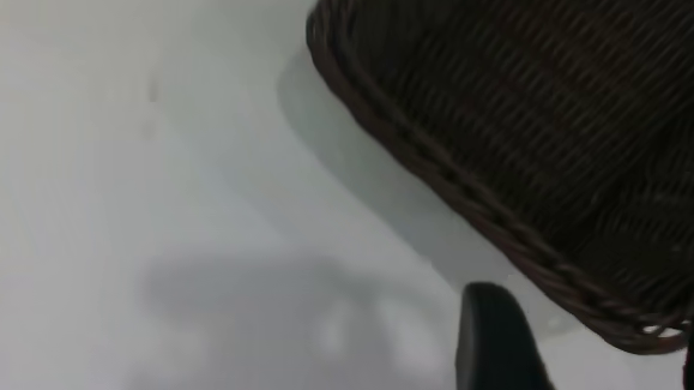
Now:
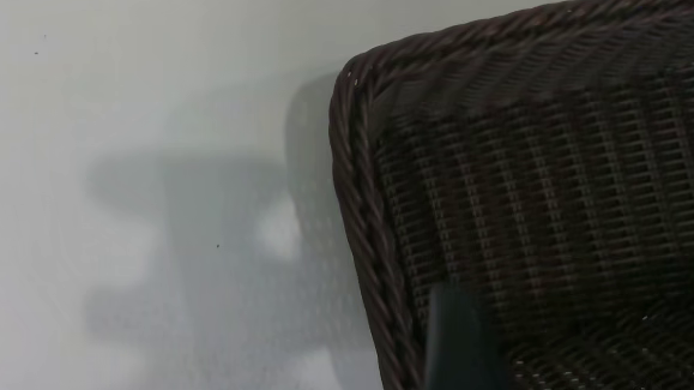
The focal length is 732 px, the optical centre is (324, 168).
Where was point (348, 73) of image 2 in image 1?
moved
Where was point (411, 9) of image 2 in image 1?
out of view
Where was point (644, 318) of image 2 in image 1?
out of view
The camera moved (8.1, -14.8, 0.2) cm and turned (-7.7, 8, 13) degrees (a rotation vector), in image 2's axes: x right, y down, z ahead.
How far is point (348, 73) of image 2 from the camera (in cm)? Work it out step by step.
Same point in image 1: it moved, so can't triangulate
Depth ≈ 30.7 cm
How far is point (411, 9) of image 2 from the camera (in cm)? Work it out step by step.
Same point in image 1: out of view, so can't triangulate
Depth ≈ 41.8 cm
